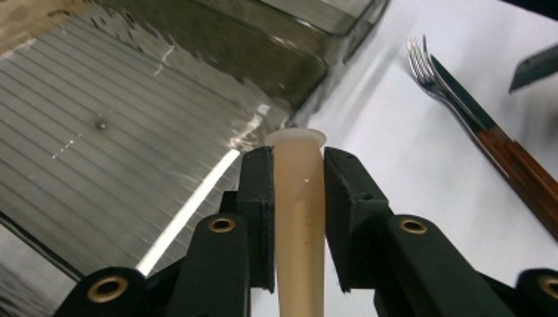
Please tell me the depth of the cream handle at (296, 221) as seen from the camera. 8.0 centimeters
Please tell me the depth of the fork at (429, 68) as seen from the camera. 30.3 centimeters
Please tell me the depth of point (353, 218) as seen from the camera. 7.0 centimeters
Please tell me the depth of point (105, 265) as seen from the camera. 18.0 centimeters
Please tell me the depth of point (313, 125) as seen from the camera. 25.3 centimeters
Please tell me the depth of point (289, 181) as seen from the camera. 8.4 centimeters
